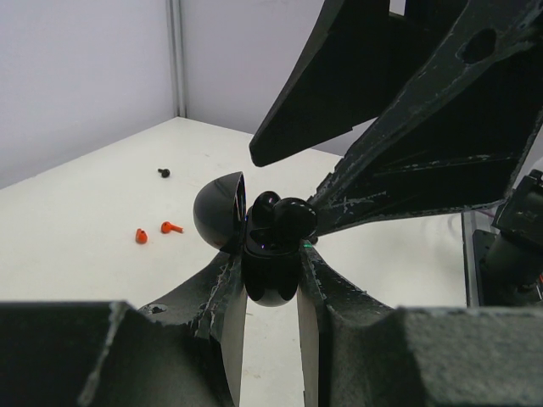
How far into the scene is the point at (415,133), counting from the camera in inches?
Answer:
4.3 inches
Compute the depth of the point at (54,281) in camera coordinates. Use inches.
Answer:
15.1 inches
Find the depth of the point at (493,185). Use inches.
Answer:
4.8 inches
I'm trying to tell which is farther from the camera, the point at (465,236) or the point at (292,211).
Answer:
the point at (465,236)
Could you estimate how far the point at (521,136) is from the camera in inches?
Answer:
4.3 inches
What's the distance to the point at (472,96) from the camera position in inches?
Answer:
4.1 inches
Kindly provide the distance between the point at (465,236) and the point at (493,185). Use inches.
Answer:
18.2 inches
